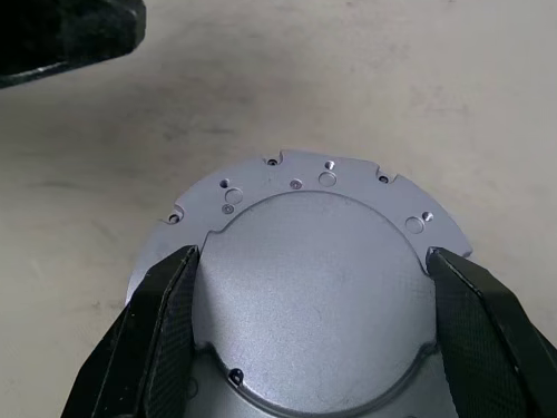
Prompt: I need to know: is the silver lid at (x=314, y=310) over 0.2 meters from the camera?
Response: Nope

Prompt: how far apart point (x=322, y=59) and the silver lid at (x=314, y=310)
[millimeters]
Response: 107 millimeters

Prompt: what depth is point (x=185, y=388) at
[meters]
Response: 0.086 meters

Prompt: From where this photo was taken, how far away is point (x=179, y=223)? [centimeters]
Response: 10.9 centimeters

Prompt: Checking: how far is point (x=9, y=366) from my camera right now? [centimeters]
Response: 11.4 centimeters

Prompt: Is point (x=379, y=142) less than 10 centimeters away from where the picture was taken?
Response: Nope

